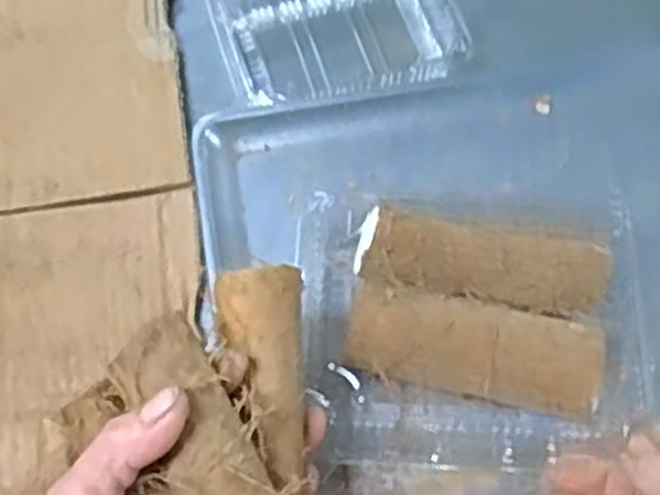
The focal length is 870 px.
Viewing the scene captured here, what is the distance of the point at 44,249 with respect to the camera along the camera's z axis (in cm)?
58.1

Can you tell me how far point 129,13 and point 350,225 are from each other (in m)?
0.284

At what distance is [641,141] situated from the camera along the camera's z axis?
49.7 centimetres

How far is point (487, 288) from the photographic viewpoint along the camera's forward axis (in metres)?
0.428

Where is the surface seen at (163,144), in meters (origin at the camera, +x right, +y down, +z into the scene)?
(-0.116, -0.072, 0.609)

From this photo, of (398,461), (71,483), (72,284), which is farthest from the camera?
(72,284)

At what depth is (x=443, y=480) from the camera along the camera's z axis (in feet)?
1.418

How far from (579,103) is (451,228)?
0.470ft

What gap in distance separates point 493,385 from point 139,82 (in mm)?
356

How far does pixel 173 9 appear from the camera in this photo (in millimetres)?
662

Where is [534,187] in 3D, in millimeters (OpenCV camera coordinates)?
(116, -34, 489)

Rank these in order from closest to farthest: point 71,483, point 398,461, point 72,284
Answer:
1. point 71,483
2. point 398,461
3. point 72,284

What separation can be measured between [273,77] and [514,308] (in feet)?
0.951

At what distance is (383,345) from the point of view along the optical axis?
1.373 feet

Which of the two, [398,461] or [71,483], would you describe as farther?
[398,461]

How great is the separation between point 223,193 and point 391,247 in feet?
0.373

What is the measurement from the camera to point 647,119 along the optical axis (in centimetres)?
50.5

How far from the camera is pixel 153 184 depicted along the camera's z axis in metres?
0.602

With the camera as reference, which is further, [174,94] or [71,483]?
[174,94]

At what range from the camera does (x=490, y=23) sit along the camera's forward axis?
0.640m

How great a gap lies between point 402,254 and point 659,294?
0.147 meters

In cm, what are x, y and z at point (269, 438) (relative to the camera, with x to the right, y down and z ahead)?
(-2.4, 7.5, 35.5)

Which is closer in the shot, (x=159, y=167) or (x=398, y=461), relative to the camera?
(x=398, y=461)
